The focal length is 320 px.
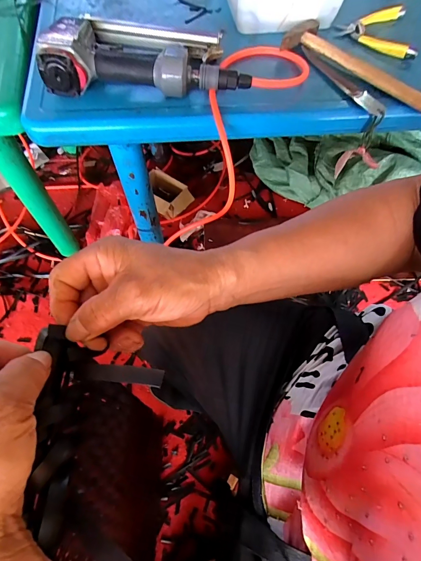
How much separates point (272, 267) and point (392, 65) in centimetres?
53.0

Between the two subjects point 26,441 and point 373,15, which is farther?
point 373,15

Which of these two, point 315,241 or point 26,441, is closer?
point 26,441

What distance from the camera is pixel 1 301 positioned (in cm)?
85.8

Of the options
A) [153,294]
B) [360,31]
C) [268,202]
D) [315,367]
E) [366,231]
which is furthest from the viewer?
[268,202]

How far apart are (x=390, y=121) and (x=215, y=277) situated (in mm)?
483

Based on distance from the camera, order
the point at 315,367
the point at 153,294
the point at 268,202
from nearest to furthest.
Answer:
the point at 153,294 → the point at 315,367 → the point at 268,202

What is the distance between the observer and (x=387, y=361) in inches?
8.01

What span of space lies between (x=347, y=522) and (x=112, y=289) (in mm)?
208

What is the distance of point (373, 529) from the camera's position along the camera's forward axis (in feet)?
0.547

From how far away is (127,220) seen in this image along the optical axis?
913 mm

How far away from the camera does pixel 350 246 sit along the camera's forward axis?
0.247 m

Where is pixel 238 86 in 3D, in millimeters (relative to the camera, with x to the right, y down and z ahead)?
(40, -274, 490)

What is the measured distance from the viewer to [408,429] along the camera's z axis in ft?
0.565

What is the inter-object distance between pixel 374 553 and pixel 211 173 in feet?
3.653

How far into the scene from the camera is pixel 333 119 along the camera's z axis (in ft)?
1.663

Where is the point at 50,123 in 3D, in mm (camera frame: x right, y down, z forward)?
(-229, -220, 477)

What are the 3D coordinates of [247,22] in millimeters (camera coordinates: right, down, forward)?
(59, -418, 571)

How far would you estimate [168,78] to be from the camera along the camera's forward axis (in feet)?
1.558

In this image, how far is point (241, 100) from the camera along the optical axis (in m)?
0.495

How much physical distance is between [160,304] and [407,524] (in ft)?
0.570

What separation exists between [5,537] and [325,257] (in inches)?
9.61

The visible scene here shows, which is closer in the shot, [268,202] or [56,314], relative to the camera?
[56,314]
